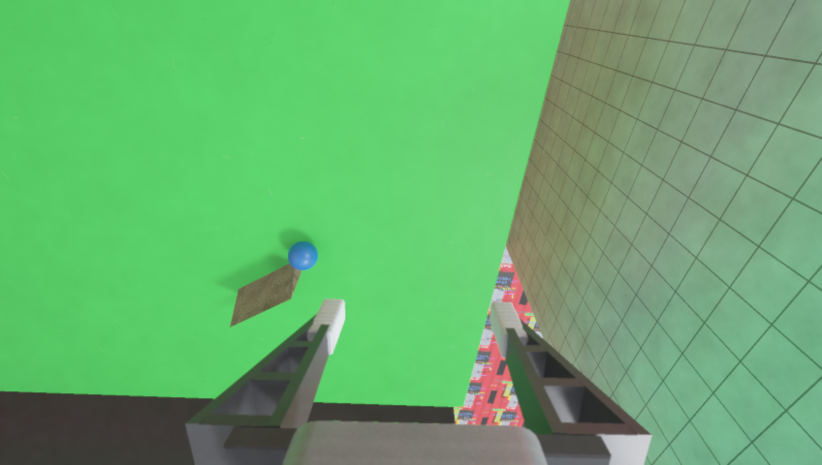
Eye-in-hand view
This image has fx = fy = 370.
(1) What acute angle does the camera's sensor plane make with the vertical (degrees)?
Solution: 58 degrees.
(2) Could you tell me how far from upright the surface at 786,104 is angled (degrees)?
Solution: 0 degrees.
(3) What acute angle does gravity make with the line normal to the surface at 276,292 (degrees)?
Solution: 75 degrees.
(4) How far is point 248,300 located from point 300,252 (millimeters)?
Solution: 122 mm.
